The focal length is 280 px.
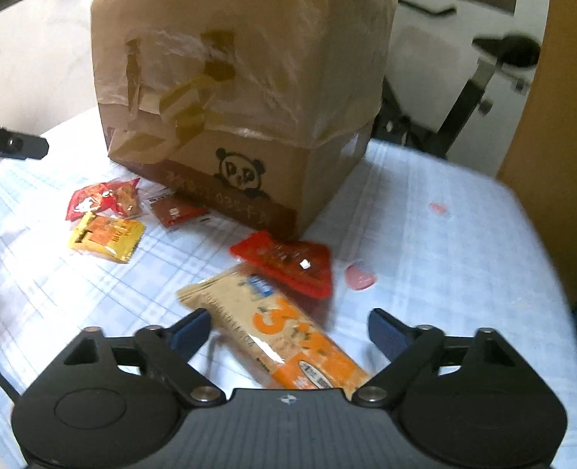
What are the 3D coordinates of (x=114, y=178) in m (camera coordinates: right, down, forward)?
(-0.211, -0.069, 0.293)

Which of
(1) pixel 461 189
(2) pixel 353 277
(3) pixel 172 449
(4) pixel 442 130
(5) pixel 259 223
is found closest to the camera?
(3) pixel 172 449

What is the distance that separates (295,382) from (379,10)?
10.28 inches

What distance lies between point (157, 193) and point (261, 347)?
217mm

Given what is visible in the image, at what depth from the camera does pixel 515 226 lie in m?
0.299

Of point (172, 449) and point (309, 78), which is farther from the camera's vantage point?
point (309, 78)

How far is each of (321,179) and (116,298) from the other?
18.3 cm

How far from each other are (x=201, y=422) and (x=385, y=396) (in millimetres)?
40

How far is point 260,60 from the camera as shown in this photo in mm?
149

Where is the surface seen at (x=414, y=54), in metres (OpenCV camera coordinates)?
(0.570, -0.820, 1.004)

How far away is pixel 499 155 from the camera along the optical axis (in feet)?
2.778

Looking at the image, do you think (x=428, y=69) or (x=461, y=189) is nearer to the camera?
(x=461, y=189)

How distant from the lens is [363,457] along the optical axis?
3.7cm

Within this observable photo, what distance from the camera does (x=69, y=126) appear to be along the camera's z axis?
446mm

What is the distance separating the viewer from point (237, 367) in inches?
5.95

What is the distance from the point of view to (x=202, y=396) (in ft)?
0.178

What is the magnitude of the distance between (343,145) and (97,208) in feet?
0.793

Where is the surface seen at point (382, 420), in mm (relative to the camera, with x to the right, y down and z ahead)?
(19, 37, 46)

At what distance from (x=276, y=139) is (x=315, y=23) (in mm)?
81

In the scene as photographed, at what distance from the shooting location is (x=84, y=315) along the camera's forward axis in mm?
159

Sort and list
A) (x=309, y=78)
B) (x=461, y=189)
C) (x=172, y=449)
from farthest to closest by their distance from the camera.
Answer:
(x=461, y=189) > (x=309, y=78) > (x=172, y=449)

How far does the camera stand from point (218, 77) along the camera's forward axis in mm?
168

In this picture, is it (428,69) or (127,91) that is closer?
(127,91)
